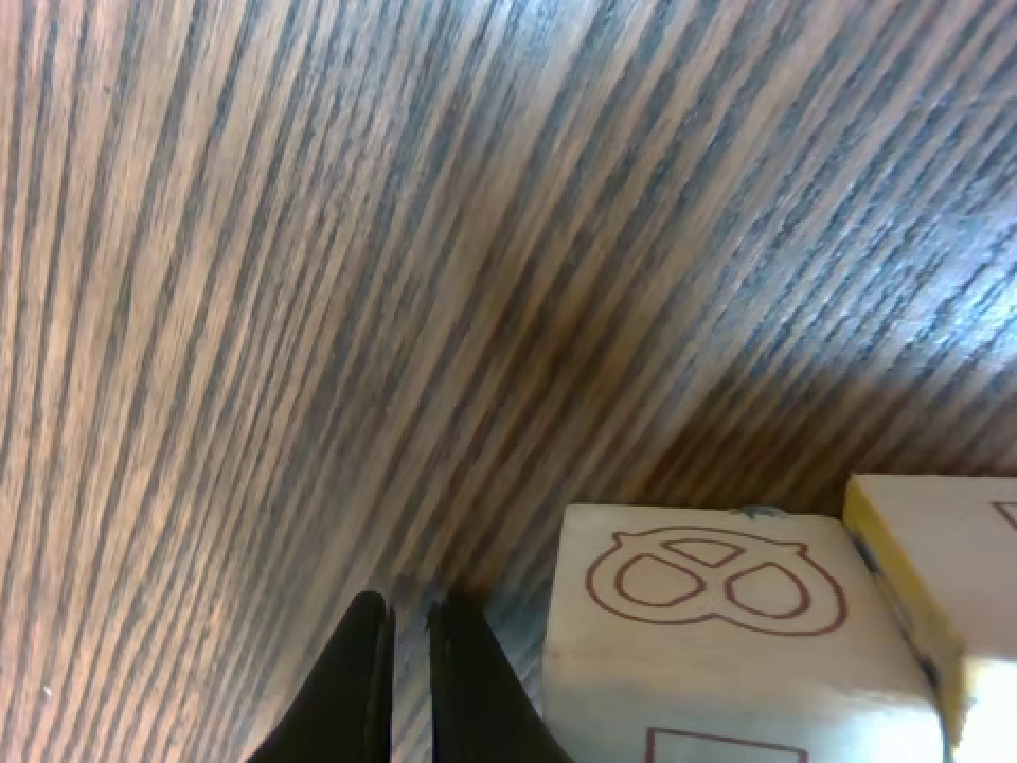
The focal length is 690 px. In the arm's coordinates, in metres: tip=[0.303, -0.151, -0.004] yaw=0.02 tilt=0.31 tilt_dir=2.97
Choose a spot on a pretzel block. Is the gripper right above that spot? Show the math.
Pretzel block: at (732, 658)
Going straight down, the gripper lands at: (411, 603)
Gap right in the picture ≈ 0.036 m
Gap up in the picture ≈ 0.023 m (measured in the arm's xy plane; from this camera angle, the point appears below the landing spot)
Picture right, in the arm's axes = (cos(yaw), sin(yaw)) = (cos(0.02), sin(0.02)) = (1.000, 0.020)
Picture up, in the arm's axes = (-sin(yaw), cos(yaw)) = (-0.020, 1.000)
Move = gap right × picture right + gap up × picture up = 0.036 × (1.000, 0.020) + 0.023 × (-0.020, 1.000) = (0.036, 0.024) m
Goal = tip + move = (0.303, -0.151) + (0.036, 0.024) = (0.339, -0.127) m
Distance to move = √(0.036² + 0.024²) = 0.043 m
Lined up (within 0.02 m)? 0.043 ≥ 0.02, so no
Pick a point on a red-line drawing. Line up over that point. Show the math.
Red-line drawing: at (698, 575)
Going straight down, the gripper lands at: (411, 603)
Gap right in the picture ≈ 0.034 m
Gap up in the picture ≈ 0.024 m
Picture right, in the arm's axes = (cos(yaw), sin(yaw)) = (cos(0.02), sin(0.02)) = (1.000, 0.020)
Picture up, in the arm's axes = (-sin(yaw), cos(yaw)) = (-0.020, 1.000)
Move = gap right × picture right + gap up × picture up = 0.034 × (1.000, 0.020) + 0.024 × (-0.020, 1.000) = (0.034, 0.025) m
Goal = tip + move = (0.303, -0.151) + (0.034, 0.025) = (0.337, -0.126) m
Distance to move = √(0.034² + 0.025²) = 0.042 m
Lined up already (within 0.02 m)? 0.042 ≥ 0.02, so no
